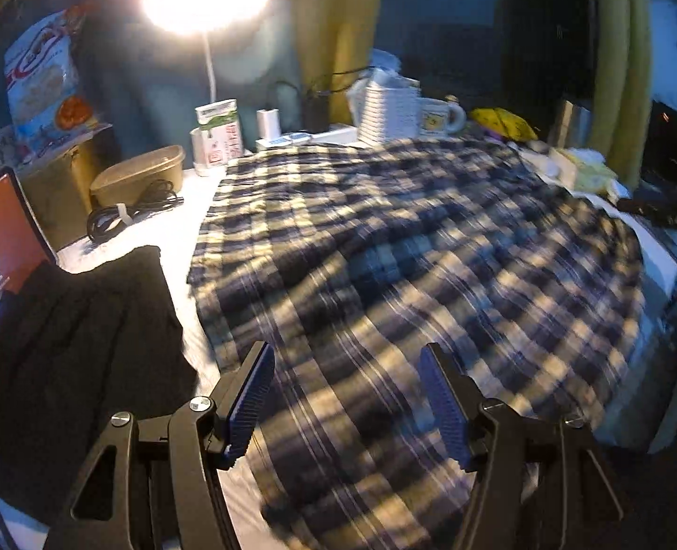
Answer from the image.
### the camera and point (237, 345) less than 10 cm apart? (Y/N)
N

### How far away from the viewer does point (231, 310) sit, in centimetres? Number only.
19.6

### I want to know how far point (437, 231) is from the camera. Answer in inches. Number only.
10.9

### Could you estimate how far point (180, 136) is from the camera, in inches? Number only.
16.6

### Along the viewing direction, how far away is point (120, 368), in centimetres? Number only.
15.8

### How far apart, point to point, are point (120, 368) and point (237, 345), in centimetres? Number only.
9.6

